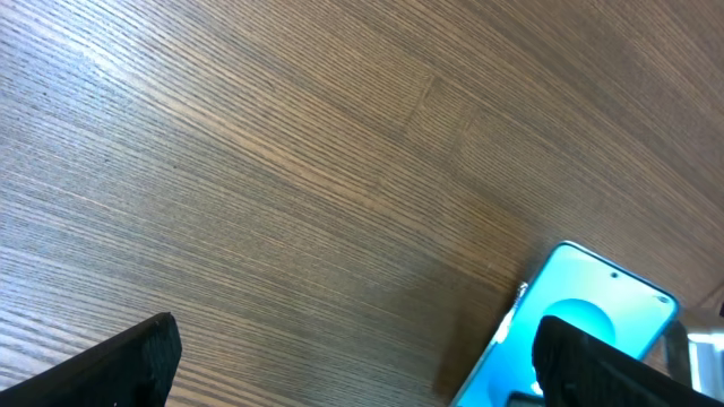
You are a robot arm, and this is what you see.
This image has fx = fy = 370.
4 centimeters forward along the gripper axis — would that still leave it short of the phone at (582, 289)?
Yes.
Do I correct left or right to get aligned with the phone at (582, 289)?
Right, no doubt.
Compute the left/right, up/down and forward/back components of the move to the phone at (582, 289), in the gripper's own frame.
It's 13.0 centimeters right, 6.8 centimeters down and 10.1 centimeters forward.
